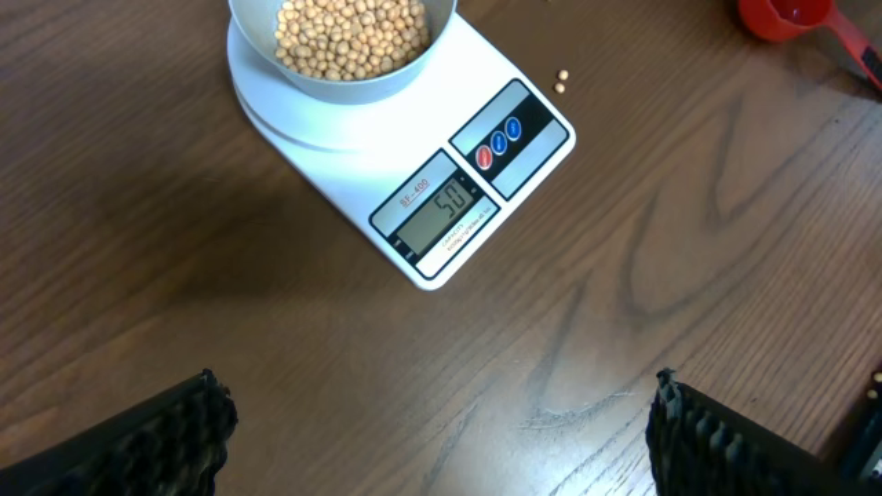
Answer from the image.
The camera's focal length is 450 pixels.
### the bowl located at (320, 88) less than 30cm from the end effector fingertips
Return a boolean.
True

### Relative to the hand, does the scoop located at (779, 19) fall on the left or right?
Right.

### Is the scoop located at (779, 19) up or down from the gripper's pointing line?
Up.

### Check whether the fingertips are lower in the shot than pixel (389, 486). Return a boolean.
False.

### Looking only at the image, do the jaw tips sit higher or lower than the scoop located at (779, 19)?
Lower.

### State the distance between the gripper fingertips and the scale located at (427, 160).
21.0cm.

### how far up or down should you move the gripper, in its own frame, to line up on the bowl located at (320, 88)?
4.5cm up.

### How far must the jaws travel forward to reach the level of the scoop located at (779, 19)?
29.5cm.

